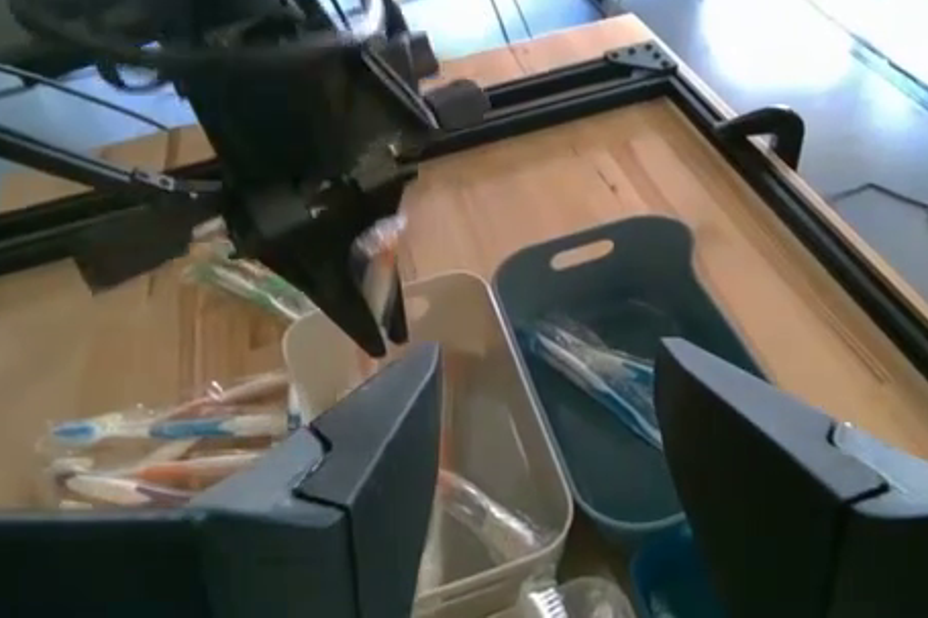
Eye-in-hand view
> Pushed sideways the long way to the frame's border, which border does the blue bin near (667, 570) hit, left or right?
left
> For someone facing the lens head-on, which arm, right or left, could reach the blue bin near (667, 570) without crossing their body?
left
